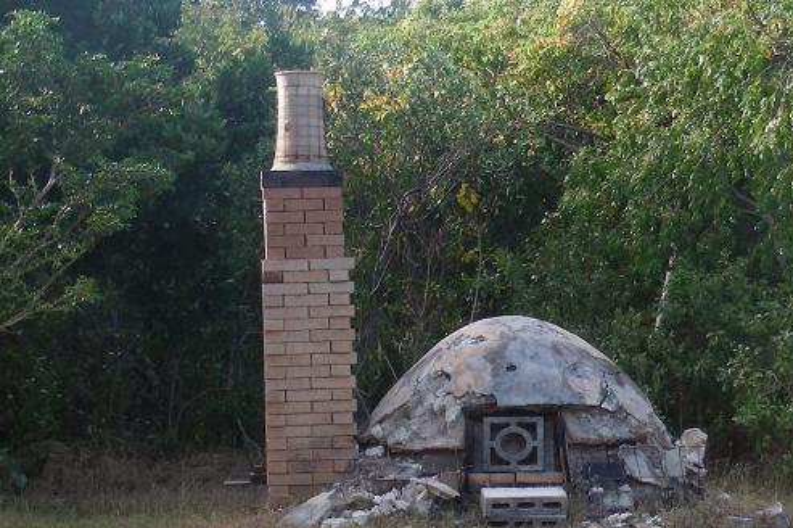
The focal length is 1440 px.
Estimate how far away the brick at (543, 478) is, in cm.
910.9
